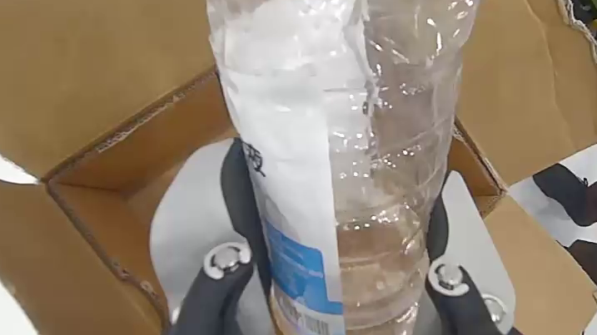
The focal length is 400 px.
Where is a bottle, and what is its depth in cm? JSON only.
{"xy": [339, 88], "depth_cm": 8.0}
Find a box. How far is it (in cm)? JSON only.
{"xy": [77, 12], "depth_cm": 23.2}
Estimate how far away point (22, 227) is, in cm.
21.9
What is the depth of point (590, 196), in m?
1.21
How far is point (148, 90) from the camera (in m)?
0.29
